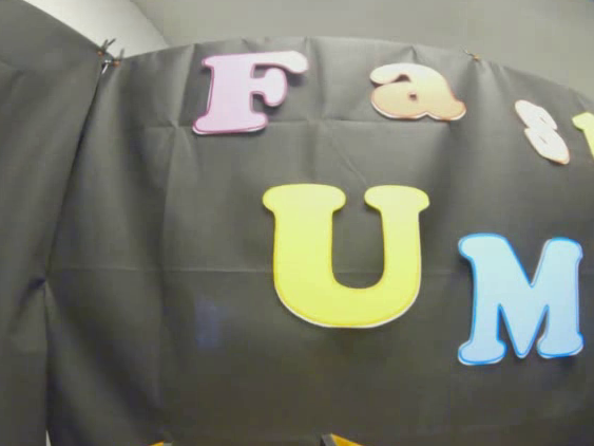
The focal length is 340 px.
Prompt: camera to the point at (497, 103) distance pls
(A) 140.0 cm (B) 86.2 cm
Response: (B) 86.2 cm

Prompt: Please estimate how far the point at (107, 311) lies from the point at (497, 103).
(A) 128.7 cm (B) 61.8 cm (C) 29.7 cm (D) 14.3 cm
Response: (A) 128.7 cm

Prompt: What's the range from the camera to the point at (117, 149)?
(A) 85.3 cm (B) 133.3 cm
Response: (A) 85.3 cm

